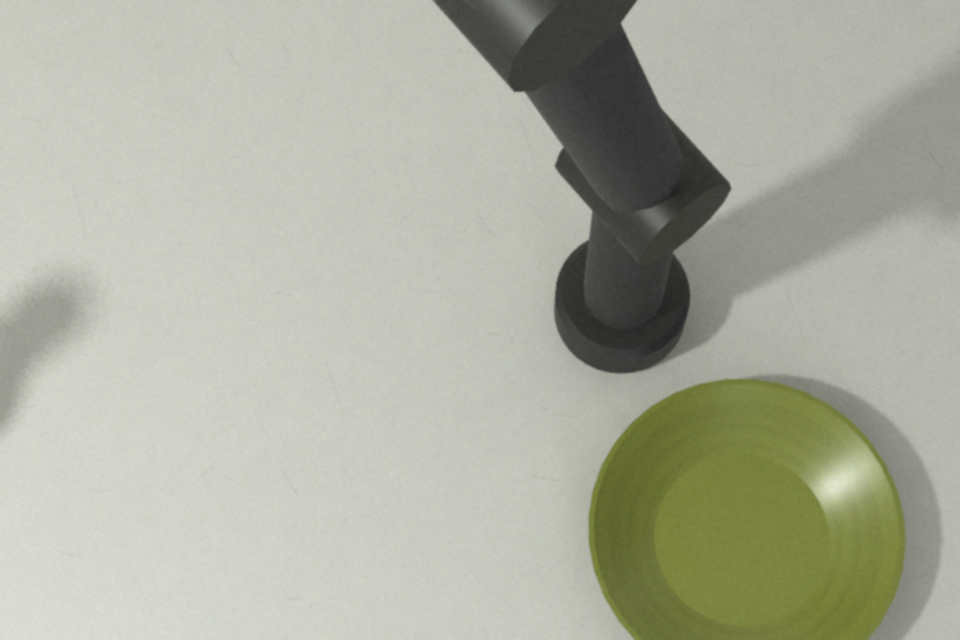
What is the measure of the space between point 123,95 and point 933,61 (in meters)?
0.470

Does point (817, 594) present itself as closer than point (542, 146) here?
Yes

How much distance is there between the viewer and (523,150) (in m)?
1.127

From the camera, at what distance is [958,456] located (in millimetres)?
1066

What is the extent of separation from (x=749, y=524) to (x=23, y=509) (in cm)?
39.1

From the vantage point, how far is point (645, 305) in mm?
1023

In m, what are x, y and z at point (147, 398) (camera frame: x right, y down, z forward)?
(-0.183, 0.043, 1.083)

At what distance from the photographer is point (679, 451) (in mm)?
1060

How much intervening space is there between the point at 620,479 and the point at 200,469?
228 mm

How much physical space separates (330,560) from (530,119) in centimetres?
27.9

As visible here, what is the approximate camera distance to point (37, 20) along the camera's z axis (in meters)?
1.157

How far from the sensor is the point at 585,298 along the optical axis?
1054 millimetres

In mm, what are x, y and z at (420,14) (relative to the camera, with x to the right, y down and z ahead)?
(-35, -179, 1155)

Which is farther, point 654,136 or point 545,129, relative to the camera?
point 545,129

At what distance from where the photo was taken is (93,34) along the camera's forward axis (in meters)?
1.153

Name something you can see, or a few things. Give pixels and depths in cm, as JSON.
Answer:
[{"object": "plate", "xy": [746, 519], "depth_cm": 105.3}]

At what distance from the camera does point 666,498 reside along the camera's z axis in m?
1.057

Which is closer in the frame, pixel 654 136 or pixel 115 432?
pixel 654 136
